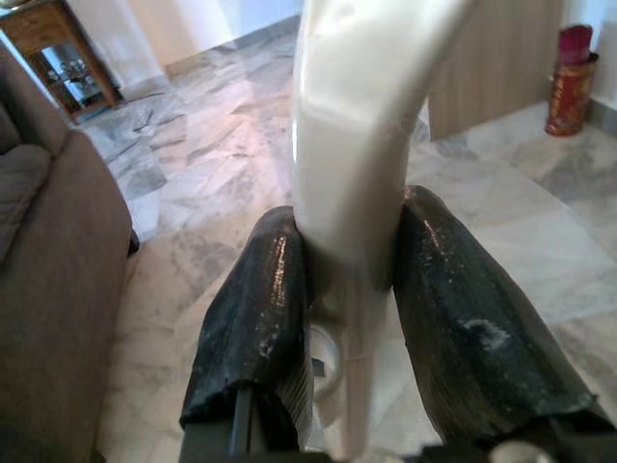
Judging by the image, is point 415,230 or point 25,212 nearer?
point 415,230

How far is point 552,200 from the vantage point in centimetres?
105.5

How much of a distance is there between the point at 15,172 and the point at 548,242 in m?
1.272

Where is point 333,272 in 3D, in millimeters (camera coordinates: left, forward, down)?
(-5, 78, 9)

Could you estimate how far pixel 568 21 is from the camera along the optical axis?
1.194m

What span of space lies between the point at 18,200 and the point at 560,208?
1.309m

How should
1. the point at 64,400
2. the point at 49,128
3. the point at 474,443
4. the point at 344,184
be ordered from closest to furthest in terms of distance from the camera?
the point at 344,184
the point at 474,443
the point at 64,400
the point at 49,128

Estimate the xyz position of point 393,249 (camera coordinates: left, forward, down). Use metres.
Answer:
(-0.017, 0.077, 0.005)

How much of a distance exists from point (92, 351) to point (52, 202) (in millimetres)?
362

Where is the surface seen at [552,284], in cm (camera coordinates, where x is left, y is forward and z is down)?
(-56.4, 89.9, 13.6)

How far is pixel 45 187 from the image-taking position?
92.5 cm

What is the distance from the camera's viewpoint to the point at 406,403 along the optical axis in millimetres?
799

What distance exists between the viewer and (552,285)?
2.941 ft

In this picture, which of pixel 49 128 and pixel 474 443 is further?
pixel 49 128

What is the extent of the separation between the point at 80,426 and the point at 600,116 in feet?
5.253

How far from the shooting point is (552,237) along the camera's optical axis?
97.3cm

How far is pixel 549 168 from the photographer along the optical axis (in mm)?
1146

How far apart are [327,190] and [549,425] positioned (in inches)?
2.57

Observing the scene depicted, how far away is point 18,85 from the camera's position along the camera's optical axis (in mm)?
991

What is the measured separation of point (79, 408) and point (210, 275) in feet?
1.612

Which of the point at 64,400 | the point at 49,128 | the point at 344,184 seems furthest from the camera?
the point at 49,128

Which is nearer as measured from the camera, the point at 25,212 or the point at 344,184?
the point at 344,184

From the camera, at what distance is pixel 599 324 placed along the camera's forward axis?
830mm
